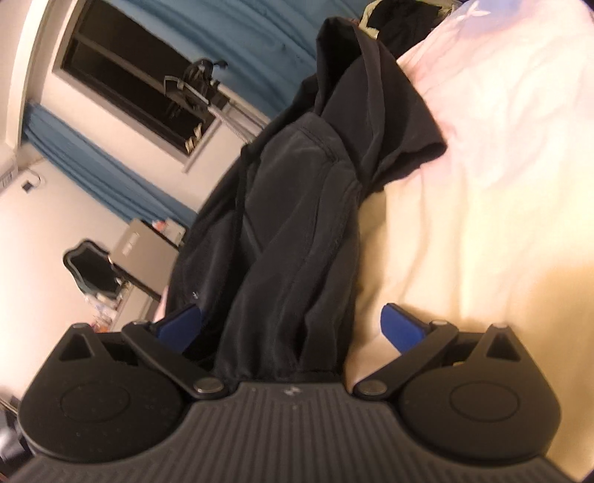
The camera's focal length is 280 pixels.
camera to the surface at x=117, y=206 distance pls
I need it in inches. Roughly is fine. 73 inches.
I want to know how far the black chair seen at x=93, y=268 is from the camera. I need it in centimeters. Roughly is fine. 155 centimeters.
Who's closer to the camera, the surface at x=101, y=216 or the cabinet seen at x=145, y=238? The cabinet seen at x=145, y=238.
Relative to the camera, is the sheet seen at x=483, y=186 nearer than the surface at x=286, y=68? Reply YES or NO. YES.
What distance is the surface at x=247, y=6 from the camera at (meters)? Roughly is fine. 0.98 meters.
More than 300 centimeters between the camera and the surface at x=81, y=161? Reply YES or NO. NO.
